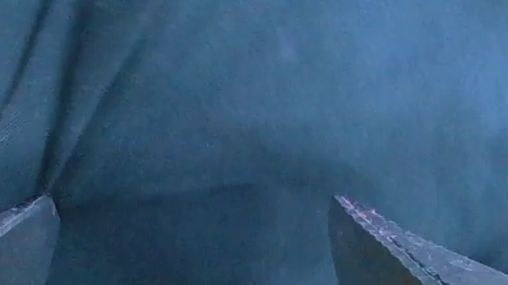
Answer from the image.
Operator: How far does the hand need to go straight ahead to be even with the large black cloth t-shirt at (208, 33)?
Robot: ~5 centimeters.
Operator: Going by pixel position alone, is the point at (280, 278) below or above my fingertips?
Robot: Below.
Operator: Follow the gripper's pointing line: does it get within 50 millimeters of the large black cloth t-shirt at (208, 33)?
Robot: Yes.
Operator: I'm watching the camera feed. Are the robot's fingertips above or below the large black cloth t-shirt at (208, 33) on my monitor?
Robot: Below.
